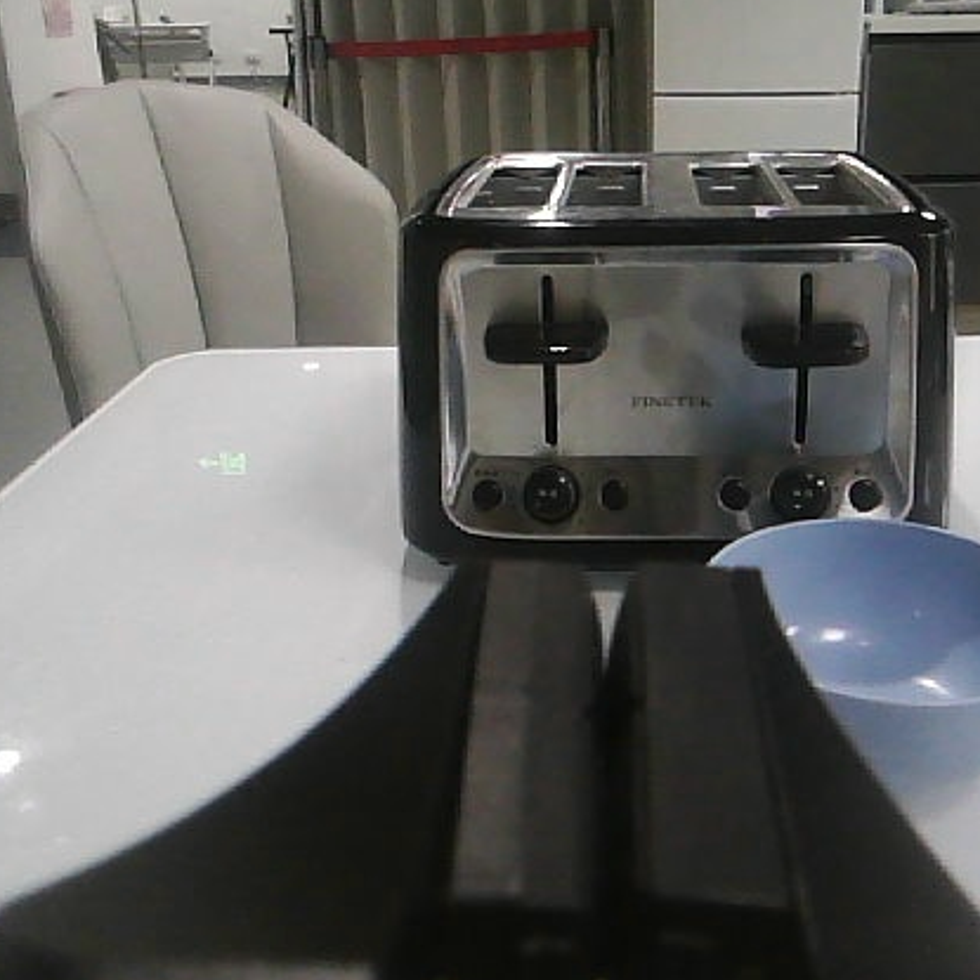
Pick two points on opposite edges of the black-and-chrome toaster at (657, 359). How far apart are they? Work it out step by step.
Real span ≈ 25.0 cm
Endpoints: (399, 361), (951, 357)
Apparent span = √((951 − 399)² + (361 − 357)²) = 552 px
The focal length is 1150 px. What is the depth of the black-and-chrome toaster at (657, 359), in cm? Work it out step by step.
Depth = focal length × real span / apparent span = 1150 × 25.0 / 552 = 52.1 cm
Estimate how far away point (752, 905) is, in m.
0.07
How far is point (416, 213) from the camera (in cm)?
53.5
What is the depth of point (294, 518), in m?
0.64
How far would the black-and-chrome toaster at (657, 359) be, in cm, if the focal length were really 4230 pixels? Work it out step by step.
Depth = focal length × real span / apparent span = 4230 × 25.0 / 552 = 191.6 cm
